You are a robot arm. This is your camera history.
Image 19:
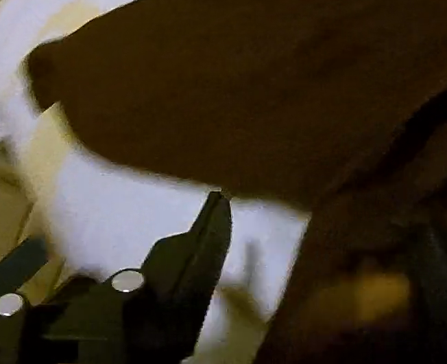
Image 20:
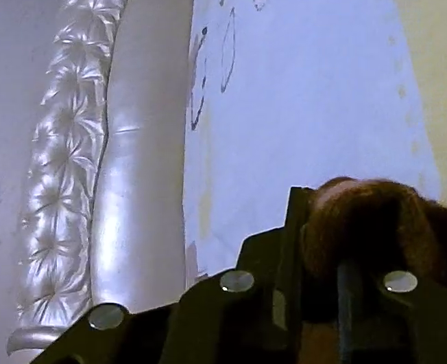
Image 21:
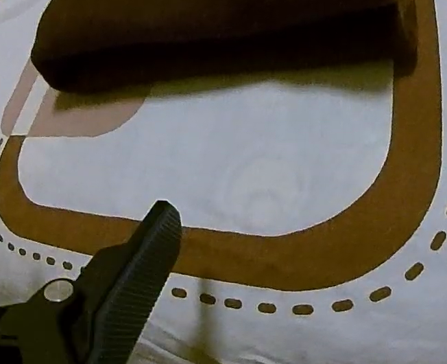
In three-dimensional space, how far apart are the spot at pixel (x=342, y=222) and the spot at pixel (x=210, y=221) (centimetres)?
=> 4.7
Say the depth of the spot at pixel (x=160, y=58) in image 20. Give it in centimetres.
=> 130.7
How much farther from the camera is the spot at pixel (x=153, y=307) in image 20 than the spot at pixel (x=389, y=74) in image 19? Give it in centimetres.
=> 94.9
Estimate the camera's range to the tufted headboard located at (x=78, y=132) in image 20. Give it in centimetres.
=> 129.5
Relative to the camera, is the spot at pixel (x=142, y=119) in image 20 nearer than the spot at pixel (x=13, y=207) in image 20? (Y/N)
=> Y
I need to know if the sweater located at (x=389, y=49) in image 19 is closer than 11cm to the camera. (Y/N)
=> N
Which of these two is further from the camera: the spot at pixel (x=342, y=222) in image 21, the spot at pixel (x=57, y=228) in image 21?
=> spot at pixel (x=57, y=228) in image 21
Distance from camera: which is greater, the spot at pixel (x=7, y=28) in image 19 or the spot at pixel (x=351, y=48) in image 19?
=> spot at pixel (x=7, y=28) in image 19
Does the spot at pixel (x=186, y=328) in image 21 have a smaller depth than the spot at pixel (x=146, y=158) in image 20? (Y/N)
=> Y
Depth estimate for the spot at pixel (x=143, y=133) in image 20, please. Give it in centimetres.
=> 124.1
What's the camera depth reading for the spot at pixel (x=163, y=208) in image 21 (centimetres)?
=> 11.7
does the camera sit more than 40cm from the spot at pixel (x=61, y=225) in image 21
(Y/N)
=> N
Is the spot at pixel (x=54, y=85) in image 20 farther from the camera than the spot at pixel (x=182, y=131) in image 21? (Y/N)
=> Y
